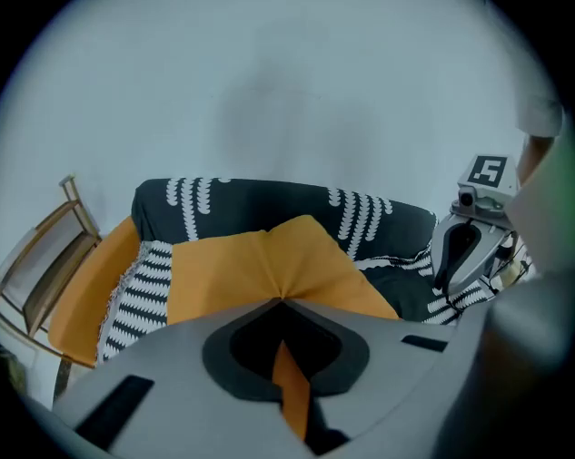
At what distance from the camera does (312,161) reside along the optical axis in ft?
1.36

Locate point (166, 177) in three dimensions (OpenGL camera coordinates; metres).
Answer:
(-0.416, 0.182, -0.368)

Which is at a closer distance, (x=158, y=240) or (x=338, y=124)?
(x=338, y=124)

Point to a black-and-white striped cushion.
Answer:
(136, 294)

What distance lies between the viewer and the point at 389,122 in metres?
0.33

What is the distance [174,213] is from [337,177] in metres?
0.56

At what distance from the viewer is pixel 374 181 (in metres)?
0.46

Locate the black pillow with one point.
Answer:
[268, 202]

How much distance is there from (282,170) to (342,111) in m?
0.26

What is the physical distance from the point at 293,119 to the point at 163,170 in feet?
1.52

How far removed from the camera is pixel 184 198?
0.37 metres

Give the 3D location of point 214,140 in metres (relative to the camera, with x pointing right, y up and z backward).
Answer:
(-0.219, 0.274, -0.348)

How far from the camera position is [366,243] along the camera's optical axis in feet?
1.70

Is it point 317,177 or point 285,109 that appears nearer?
point 285,109

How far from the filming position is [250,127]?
0.34m

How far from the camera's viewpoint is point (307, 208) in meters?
0.44

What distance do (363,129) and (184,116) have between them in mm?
556

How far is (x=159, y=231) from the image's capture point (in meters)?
0.41
